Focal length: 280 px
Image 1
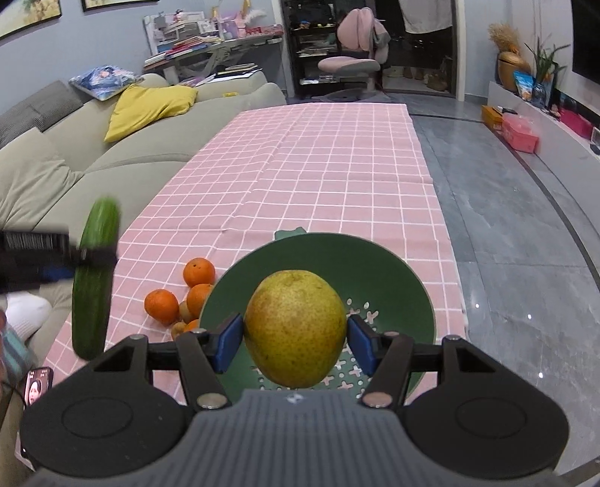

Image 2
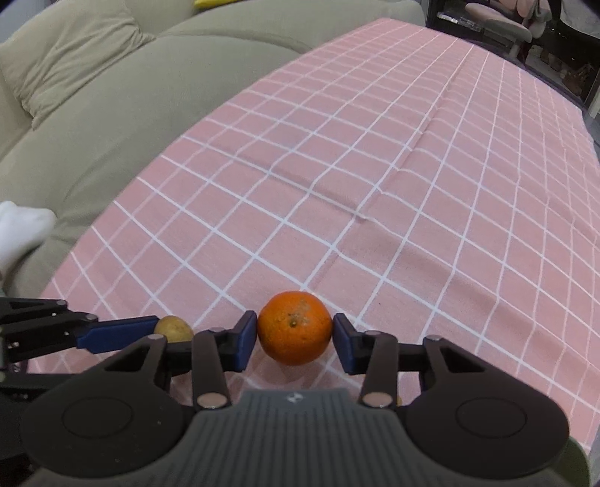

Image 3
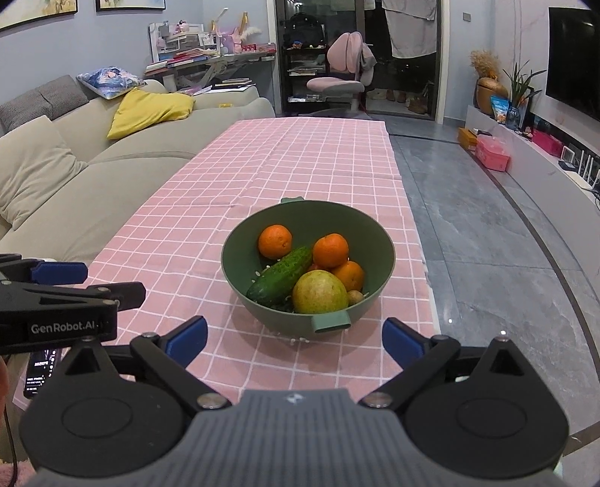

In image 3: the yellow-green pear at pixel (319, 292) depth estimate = 28.5 cm
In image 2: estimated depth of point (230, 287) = 20.5 cm
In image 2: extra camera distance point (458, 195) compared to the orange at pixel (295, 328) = 10.7 cm
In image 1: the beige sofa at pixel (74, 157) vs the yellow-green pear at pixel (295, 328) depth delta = 77.5 cm
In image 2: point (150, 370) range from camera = 6.6 cm
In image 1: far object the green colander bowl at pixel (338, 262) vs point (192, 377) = the green colander bowl at pixel (338, 262)
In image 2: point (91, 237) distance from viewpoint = 24.1 cm
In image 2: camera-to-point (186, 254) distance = 22.2 cm
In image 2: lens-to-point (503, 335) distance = 17.1 cm
